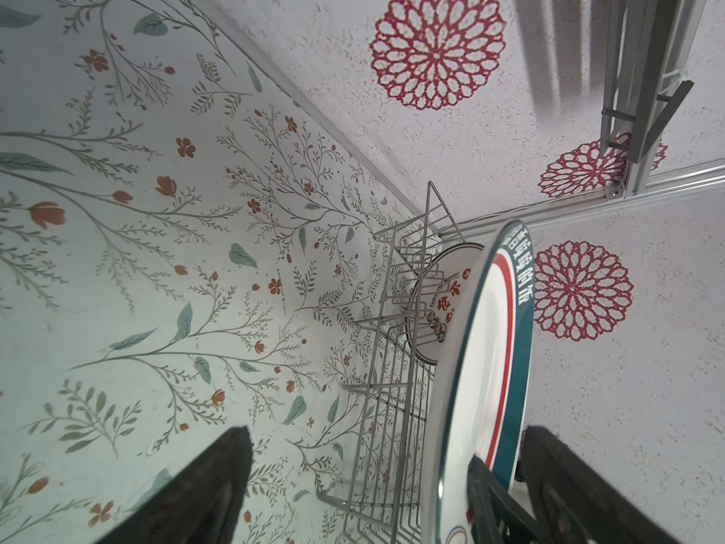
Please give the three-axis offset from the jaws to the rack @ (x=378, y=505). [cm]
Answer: 0.9 cm to the left / 36.7 cm down / 17.6 cm forward
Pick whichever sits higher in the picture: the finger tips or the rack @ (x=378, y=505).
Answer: the finger tips
